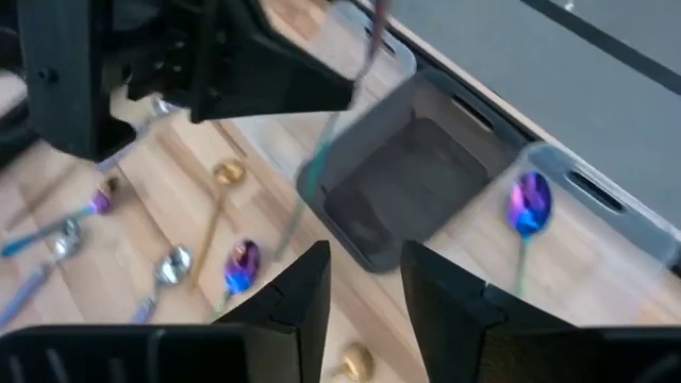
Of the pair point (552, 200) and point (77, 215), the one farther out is point (77, 215).
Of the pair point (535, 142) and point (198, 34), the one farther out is point (535, 142).
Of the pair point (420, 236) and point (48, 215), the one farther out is point (48, 215).
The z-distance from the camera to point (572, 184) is 34.2 cm.
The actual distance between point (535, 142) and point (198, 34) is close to 36.7 cm.
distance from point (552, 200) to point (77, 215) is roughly 59.0 cm
